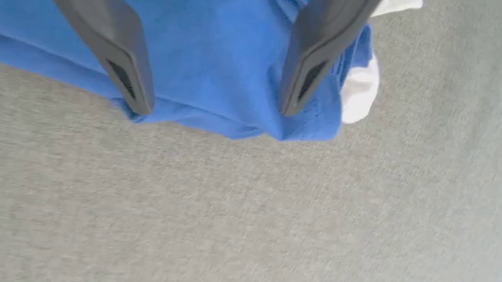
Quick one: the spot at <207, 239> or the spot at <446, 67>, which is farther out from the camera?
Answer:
spot at <446, 67>
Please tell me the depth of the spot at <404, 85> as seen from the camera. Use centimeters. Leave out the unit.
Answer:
24
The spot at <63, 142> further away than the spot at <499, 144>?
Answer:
no
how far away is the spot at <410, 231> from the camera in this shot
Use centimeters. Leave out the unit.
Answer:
30
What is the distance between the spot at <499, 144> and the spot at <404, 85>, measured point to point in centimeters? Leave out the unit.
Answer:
14
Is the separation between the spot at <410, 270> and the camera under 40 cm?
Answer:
yes
